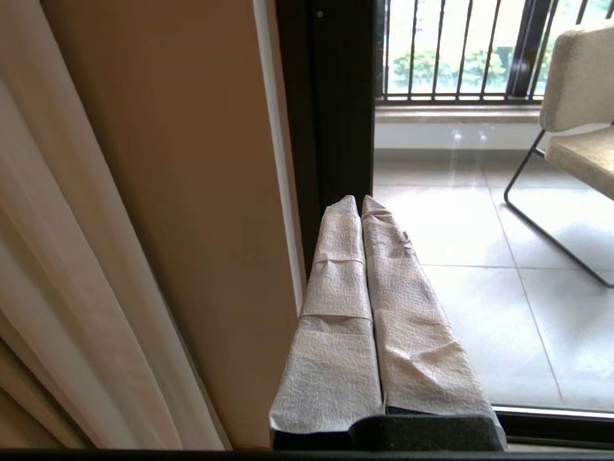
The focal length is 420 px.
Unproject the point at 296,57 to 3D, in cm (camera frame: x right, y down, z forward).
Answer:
(-1.2, -20.9, 51.2)

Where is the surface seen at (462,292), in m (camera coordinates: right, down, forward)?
(0.583, 0.235, 1.528)

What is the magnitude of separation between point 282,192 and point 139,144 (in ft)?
0.624

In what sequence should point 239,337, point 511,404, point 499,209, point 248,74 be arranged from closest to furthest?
point 248,74 < point 239,337 < point 511,404 < point 499,209

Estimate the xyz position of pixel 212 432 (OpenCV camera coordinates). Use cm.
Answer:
(-18.8, 40.6, 83.0)

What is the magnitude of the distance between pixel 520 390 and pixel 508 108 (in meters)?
1.383

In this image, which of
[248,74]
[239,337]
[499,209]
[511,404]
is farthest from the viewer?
[499,209]

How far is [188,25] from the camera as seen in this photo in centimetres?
44.4

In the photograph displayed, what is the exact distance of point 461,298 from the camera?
59.36 inches

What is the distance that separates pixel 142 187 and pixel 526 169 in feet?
5.750

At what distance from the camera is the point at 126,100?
504 millimetres

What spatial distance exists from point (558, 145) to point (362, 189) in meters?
1.273

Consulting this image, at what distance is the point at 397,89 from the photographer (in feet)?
6.884

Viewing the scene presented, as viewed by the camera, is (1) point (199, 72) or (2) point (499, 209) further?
(2) point (499, 209)

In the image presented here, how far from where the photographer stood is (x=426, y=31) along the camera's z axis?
1.927 m

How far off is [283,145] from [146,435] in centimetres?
54.0

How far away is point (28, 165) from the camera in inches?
16.83

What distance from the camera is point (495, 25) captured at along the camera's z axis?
6.170ft

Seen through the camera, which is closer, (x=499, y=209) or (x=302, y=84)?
(x=302, y=84)

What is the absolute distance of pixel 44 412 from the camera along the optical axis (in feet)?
2.158

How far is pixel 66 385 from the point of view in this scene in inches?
23.18

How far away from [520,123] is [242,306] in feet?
6.073
